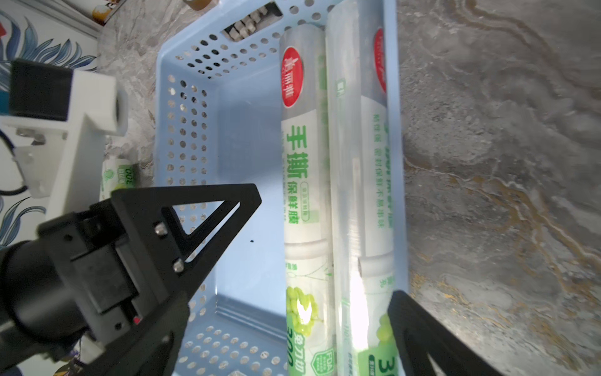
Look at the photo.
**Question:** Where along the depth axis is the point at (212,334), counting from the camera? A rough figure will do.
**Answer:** approx. 10 inches

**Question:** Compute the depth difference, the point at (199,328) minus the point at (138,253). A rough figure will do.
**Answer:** approx. 6 inches

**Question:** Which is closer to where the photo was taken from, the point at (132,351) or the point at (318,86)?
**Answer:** the point at (132,351)

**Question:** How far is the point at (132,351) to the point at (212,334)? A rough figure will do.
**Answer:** approx. 10 inches

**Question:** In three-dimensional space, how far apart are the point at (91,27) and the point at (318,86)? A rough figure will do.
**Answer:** approx. 32 inches

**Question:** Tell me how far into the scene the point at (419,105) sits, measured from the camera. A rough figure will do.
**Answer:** approx. 7 inches

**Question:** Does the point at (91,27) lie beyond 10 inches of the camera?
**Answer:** yes

